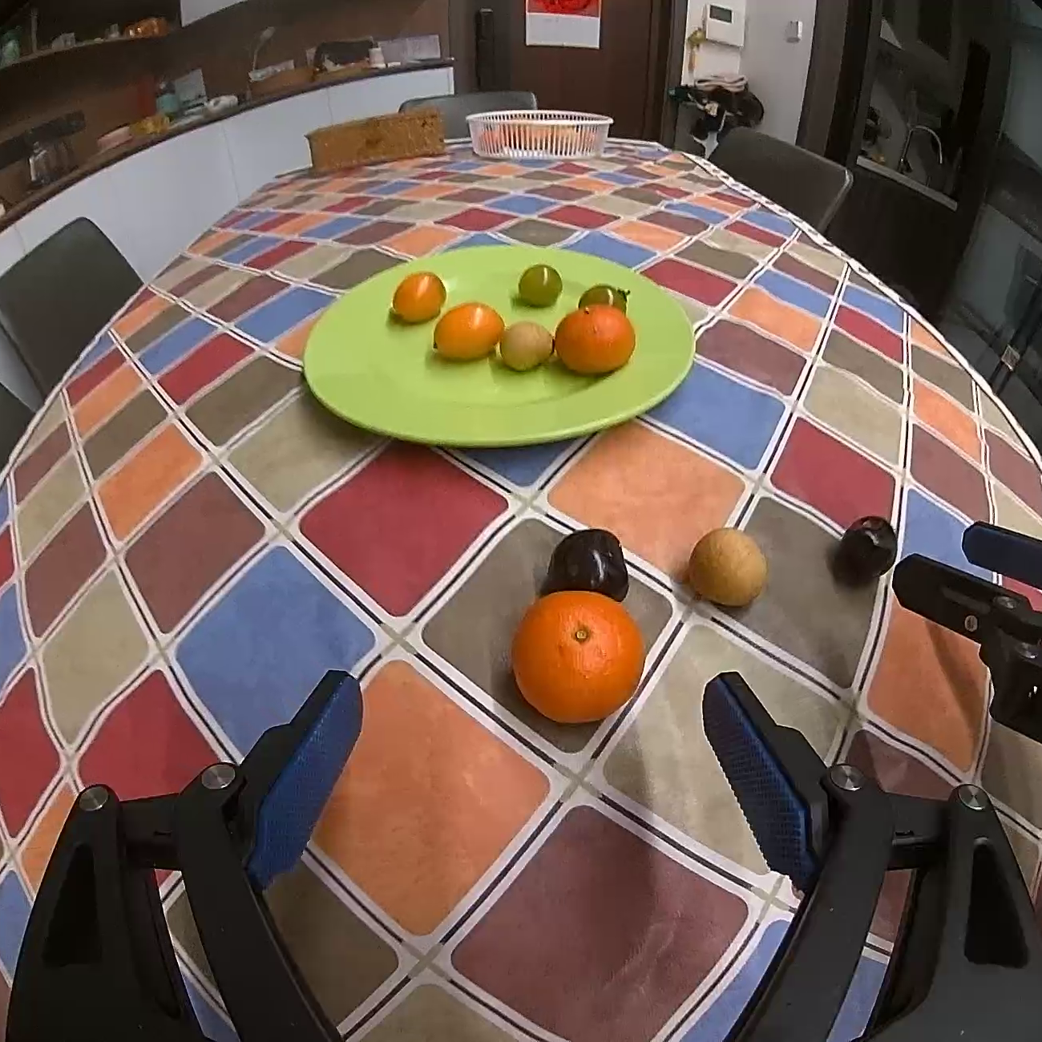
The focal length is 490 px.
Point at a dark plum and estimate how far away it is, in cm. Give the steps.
Position in the image: (588, 563)
Opposite edges: (549, 561), (626, 566)
Apparent size = √((626 − 549)² + (566 − 561)²) = 77 px
Real size ≈ 2.6 cm
Depth = focal length × real size / apparent size = 490 × 2.6 / 77 = 16.5 cm
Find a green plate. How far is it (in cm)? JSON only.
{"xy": [394, 393], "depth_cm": 22.6}
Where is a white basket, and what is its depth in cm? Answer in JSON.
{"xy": [539, 133], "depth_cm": 59.7}
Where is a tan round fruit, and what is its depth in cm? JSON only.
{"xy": [728, 566], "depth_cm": 15.8}
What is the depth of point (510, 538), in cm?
19.0
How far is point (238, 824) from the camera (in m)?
0.062
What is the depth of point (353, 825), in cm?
12.7
